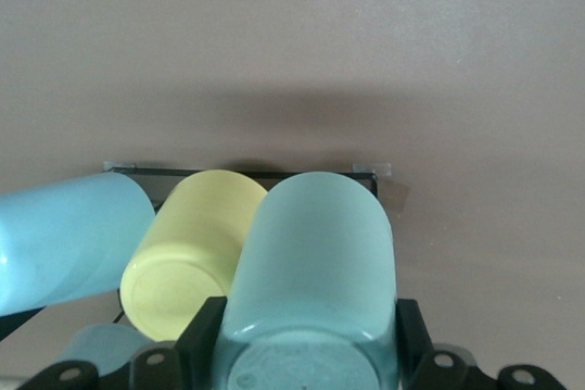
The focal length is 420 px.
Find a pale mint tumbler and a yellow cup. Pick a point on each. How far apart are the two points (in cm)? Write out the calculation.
Pale mint tumbler: at (304, 353), depth: about 11.8 cm
Yellow cup: at (183, 262), depth: about 19.2 cm
Offset across the image: about 6.3 cm
Depth offset = 19.2 - 11.8 = 7.4 cm
Distance = sqrt(offset across the image^2 + depth offset^2) = sqrt(6.3^2 + 7.4^2) = 9.7 cm
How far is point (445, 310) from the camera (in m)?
0.369
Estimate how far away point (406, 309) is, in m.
0.143
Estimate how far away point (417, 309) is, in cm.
14.4
